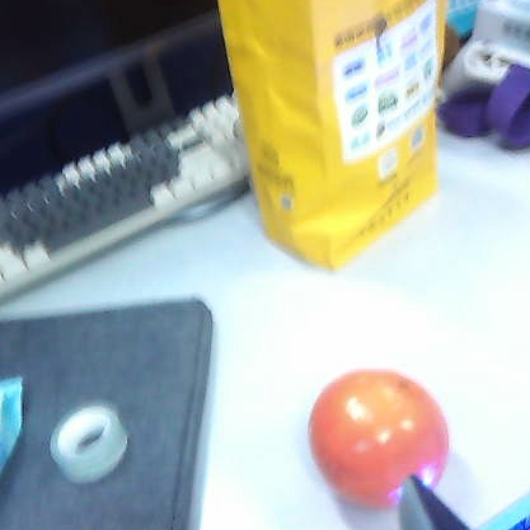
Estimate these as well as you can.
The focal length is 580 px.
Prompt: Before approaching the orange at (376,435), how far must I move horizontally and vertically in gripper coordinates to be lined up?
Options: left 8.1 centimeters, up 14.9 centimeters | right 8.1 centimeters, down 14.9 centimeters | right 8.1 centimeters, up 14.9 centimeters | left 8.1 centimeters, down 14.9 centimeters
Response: right 8.1 centimeters, down 14.9 centimeters

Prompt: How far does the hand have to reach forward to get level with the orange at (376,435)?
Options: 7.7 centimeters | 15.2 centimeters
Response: 15.2 centimeters

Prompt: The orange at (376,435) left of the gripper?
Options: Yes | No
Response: No

